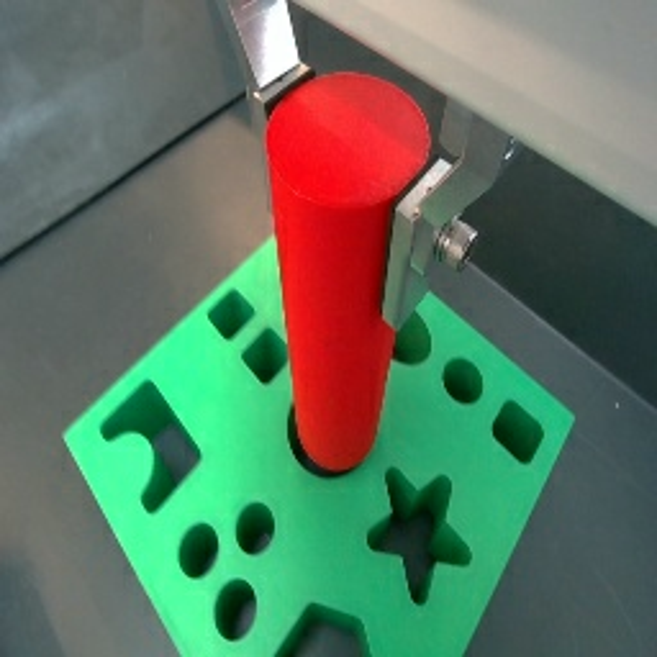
Could you figure out which of the surface at (106, 55) and the surface at (293, 127) is farther away? Answer in JSON.
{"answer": "surface at (106, 55)"}

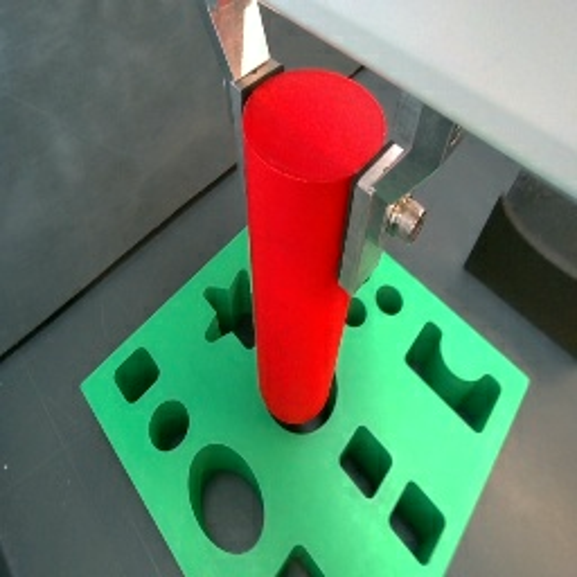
Could you figure out which of the surface at (575, 343) and the surface at (282, 120) is farther away? Answer in JSON.
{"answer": "surface at (575, 343)"}

